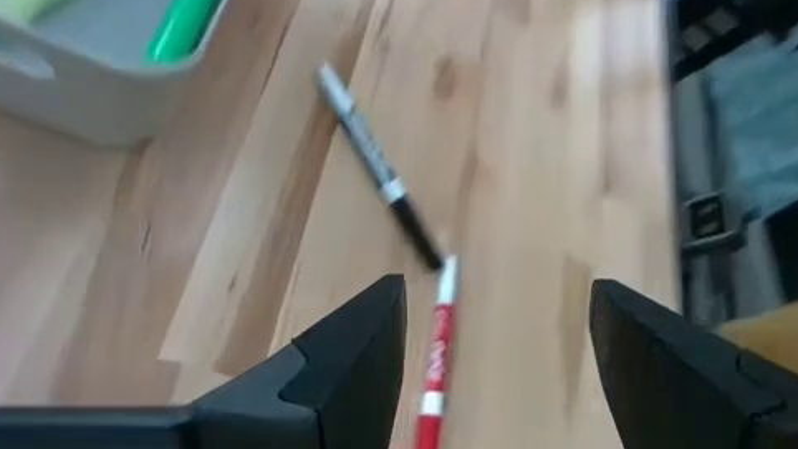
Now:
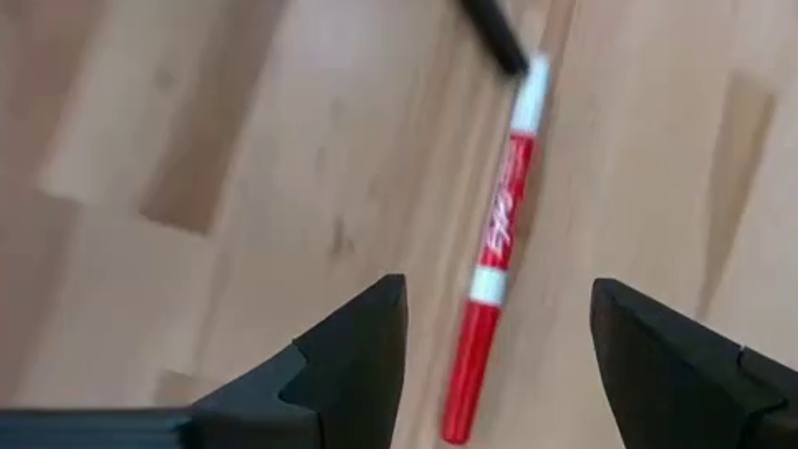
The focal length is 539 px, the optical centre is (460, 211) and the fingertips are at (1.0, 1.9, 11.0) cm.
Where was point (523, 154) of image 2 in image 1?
[447, 316]
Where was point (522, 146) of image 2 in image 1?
[446, 311]
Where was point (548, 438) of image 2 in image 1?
out of view
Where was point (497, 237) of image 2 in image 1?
[436, 370]
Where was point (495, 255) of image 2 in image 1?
[435, 383]
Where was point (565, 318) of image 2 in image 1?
[481, 427]
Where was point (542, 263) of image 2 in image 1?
[463, 389]
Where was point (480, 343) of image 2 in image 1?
[432, 442]
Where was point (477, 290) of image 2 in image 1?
[425, 408]
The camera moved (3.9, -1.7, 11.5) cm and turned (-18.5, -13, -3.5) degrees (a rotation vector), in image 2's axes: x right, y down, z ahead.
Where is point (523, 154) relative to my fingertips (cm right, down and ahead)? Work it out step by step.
Match in image 1: (447, 316)
Lens distortion: small
Without the rotation = (447, 316) rotated by (18.5, 13, 3.5) degrees = (570, 143)
Parallax in x = 570 - 523 = 47 px
Pixels from centre = 570 - 460 = 110 px
Depth = (focal length · move right - pixels from centre · move ahead) / parallax = (539 · 3.9 - 110 · 11.5) / 47 = (2102.1 - 1265) / 47 = 837.1 / 47 = 17.8 cm
Right of the camera = (x - centre x) · depth / focal length = (523 - 460) · 17.8 / 539 = 2.1 cm
Down from the camera = (y - centre y) · depth / focal length = (154 - 211) · 17.8 / 539 = -1.9 cm
Offset = (right, down, depth) - fingertips = (2.1, -1.9, 17.8) - (1.0, 1.9, 11.0) = (1.1, -3.8, 6.8) cm
Is that point where the fingertips would close? no
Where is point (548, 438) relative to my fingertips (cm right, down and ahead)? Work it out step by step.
Match in image 1: out of view, so can't triangulate
Depth ≈ 19.7 cm
Right of the camera = (x - centre x) · depth / focal length = (548 - 460) · 19.7 / 539 = 3.2 cm
Down from the camera = (y - centre y) · depth / focal length = (438 - 211) · 19.7 / 539 = 8.3 cm
Offset = (right, down, depth) - fingertips = (3.2, 8.3, 19.7) - (1.0, 1.9, 11.0) = (2.2, 6.4, 8.7) cm
Is that point where the fingertips would close? no
